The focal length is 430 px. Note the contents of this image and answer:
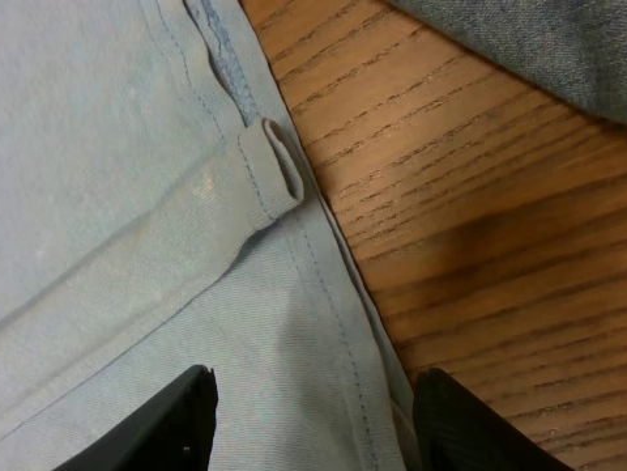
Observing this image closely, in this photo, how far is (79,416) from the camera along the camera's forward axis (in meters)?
0.17

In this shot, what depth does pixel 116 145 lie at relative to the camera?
0.501 ft

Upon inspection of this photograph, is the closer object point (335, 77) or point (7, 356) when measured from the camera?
point (335, 77)

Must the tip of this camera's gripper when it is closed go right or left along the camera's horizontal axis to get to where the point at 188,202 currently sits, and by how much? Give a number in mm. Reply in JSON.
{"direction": "left", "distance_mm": 43}

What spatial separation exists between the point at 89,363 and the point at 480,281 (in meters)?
0.15

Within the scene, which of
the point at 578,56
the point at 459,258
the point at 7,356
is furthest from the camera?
the point at 7,356

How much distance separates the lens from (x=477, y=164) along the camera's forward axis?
12.1 centimetres

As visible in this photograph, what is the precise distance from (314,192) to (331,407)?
0.231 ft

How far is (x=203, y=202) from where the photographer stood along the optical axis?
0.15 meters

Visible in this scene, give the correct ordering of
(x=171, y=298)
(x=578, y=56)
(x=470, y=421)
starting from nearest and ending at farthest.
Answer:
1. (x=470, y=421)
2. (x=578, y=56)
3. (x=171, y=298)

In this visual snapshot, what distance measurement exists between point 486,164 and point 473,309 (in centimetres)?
4.3

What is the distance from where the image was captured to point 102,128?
6.04 inches

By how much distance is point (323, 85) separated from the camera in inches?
5.14

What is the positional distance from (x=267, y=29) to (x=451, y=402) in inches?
4.63

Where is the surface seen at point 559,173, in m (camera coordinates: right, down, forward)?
(0.068, -0.017, 0.116)

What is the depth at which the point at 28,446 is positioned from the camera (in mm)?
183

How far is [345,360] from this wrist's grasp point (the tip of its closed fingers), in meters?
0.04

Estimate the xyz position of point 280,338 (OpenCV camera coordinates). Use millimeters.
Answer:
(-11, 35, 144)

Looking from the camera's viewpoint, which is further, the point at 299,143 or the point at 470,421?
the point at 299,143

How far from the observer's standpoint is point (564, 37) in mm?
102

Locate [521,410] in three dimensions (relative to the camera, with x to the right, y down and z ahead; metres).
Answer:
(0.062, 0.052, 0.126)

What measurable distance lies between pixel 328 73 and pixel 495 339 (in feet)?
0.31

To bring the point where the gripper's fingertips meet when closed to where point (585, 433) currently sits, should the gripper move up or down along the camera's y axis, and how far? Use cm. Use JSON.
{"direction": "down", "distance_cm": 2.3}

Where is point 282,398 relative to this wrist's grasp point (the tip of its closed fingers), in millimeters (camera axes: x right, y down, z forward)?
(-10, 21, 51)

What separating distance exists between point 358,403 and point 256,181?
7.9cm

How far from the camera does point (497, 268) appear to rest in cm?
12.3

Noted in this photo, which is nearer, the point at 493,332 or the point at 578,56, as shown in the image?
the point at 578,56
